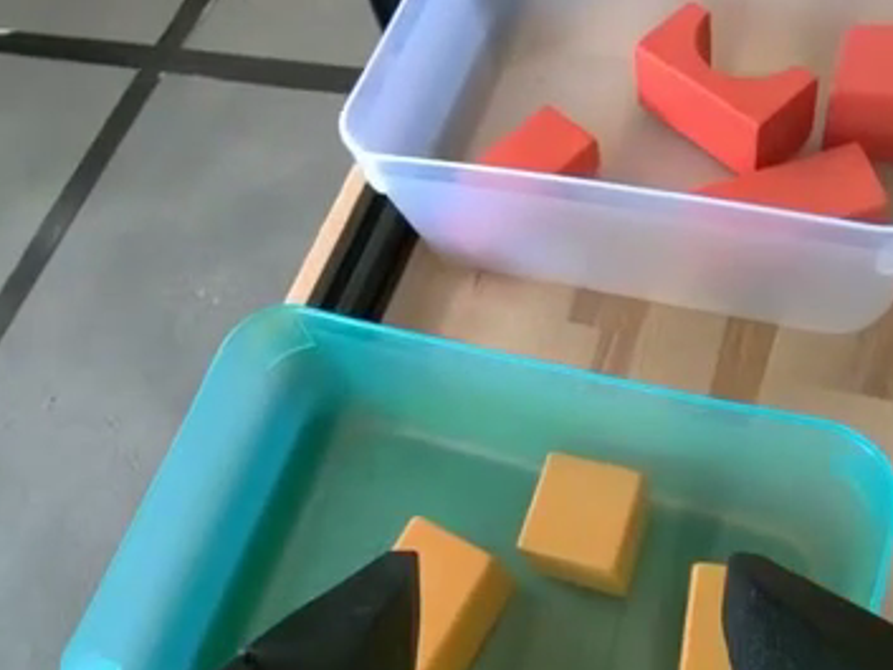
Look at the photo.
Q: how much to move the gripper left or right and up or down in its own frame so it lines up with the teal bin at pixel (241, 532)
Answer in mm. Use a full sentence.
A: Aligning the claw with the teal bin at pixel (241, 532) in the end effector's frame takes 97 mm to the left and 58 mm down.
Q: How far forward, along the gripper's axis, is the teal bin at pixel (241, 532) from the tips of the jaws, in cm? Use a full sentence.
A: Projected onto the approach axis, the distance from the fingertips to the teal bin at pixel (241, 532) comes to 14.0 cm.
